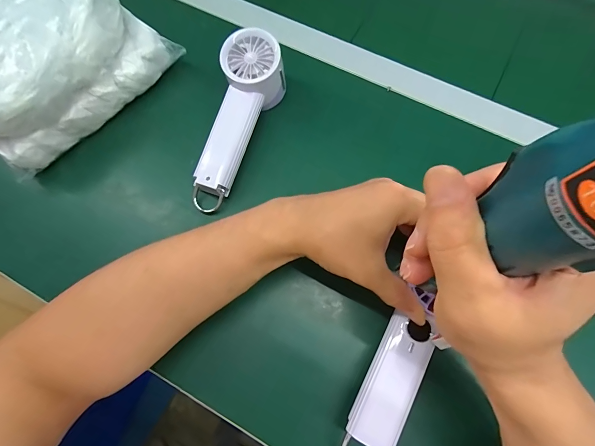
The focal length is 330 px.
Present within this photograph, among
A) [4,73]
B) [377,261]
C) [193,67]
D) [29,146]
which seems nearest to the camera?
[377,261]

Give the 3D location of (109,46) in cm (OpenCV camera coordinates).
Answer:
(-20.0, -18.9, 35.2)

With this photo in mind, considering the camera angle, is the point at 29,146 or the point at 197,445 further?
the point at 197,445

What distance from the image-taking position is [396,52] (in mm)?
529

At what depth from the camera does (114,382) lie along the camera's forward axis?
0.892ft

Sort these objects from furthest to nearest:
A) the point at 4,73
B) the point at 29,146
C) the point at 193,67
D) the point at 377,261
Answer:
the point at 193,67 > the point at 29,146 > the point at 4,73 > the point at 377,261

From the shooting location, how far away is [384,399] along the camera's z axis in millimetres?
268

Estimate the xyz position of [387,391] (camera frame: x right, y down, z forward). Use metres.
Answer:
(0.073, 0.137, 0.270)

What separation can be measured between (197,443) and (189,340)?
211mm

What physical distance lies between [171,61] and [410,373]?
0.420 meters

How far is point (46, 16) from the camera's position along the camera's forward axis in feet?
1.033

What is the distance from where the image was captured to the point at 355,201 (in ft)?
0.828

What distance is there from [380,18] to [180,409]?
0.649 metres

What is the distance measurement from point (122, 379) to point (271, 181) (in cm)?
24.8

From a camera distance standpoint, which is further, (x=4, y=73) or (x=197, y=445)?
(x=197, y=445)

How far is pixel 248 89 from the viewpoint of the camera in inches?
13.86

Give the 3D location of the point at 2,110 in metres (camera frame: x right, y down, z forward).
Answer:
(-0.272, -0.103, 0.304)

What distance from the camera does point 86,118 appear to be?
36.5 centimetres

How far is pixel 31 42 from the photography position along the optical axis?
12.25 inches

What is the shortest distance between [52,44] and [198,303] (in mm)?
284

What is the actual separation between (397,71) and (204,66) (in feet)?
0.784

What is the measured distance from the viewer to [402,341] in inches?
10.99
